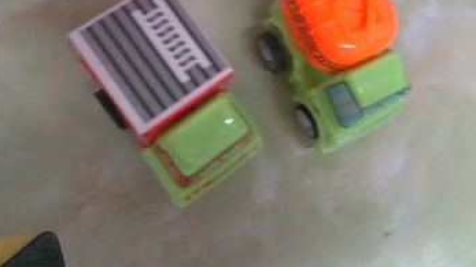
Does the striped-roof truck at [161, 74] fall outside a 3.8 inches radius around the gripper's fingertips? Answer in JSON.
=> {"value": false}
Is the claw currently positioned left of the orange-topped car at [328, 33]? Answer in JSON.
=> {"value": true}
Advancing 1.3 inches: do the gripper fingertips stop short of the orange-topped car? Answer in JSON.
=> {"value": true}
